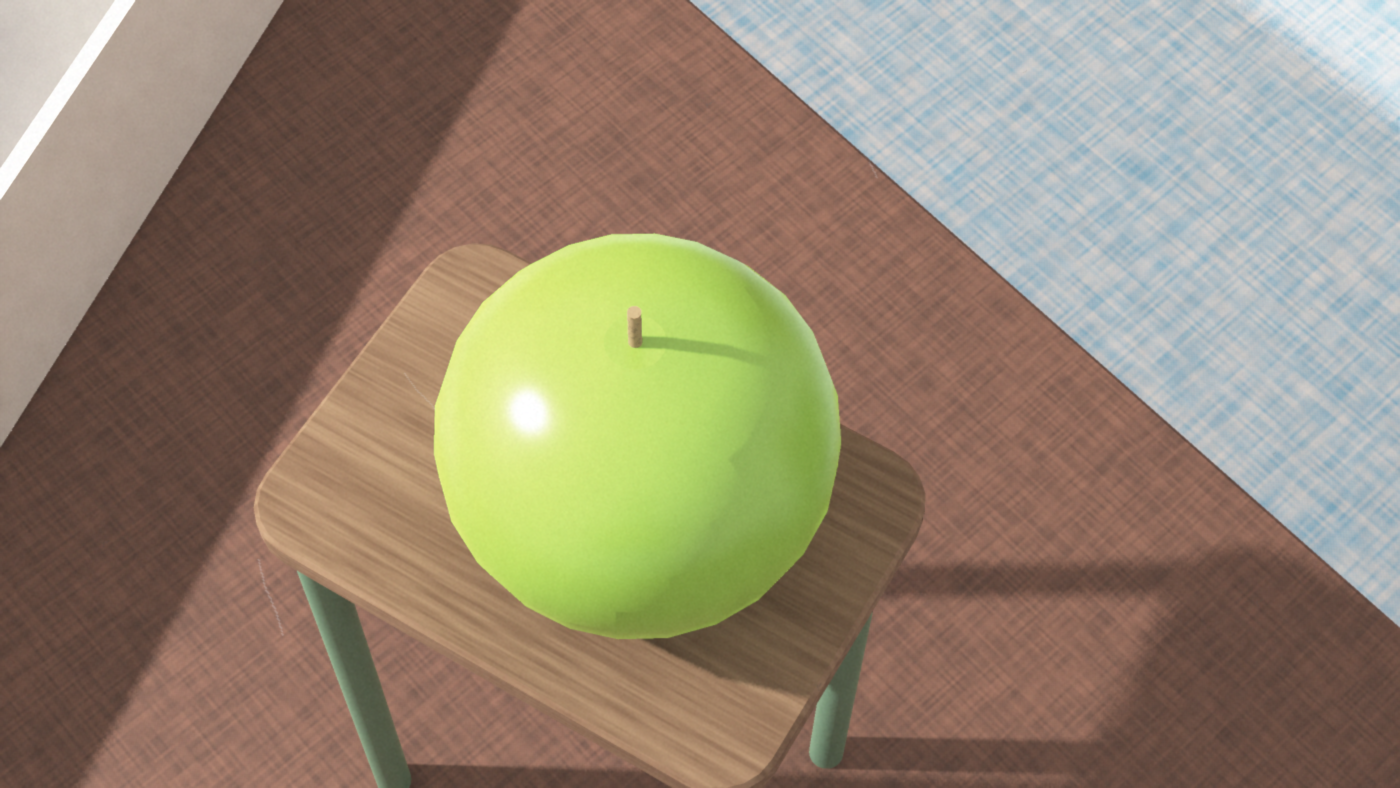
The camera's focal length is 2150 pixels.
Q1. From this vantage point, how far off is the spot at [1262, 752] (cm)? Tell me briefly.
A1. The spot at [1262, 752] sits about 58.8 cm away.

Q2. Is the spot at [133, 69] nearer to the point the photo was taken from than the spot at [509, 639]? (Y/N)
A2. N

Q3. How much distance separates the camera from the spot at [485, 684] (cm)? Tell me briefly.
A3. It's 59.5 cm away.

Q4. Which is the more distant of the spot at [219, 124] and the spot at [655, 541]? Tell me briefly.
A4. The spot at [219, 124], I'd say.

